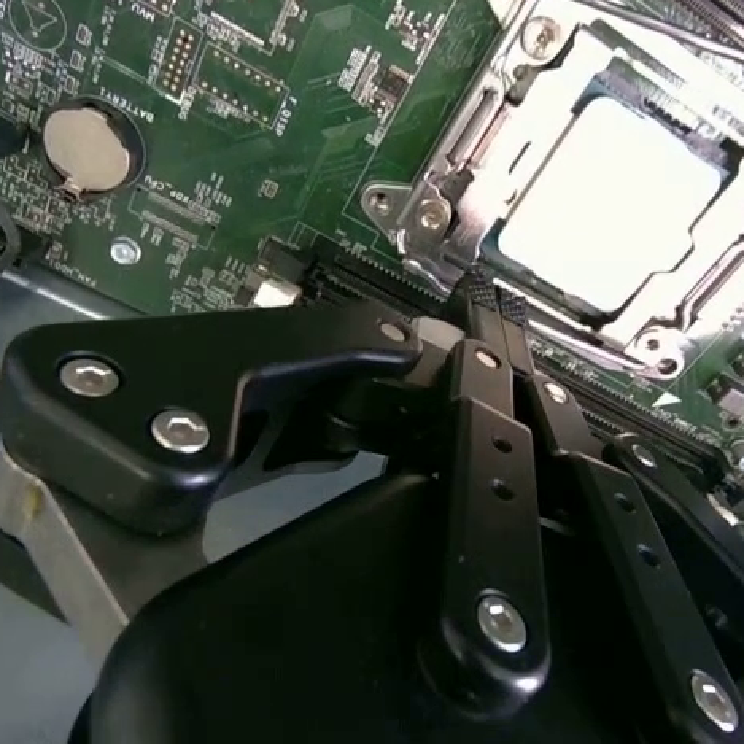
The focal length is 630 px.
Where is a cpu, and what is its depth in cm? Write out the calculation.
Pixel: (614, 207)
Edge pixels: (561, 289), (667, 130)
Apparent span = √((667 − 561)² + (289 − 130)²) = 191 px
Actual span ≈ 4.4 cm
Depth = focal length × actual span / apparent span = 630 × 4.4 / 191 = 14.5 cm
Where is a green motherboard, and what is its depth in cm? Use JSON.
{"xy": [247, 124], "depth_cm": 14.9}
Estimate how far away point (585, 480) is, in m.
0.094
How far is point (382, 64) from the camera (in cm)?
14.1
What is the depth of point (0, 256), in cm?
15.0
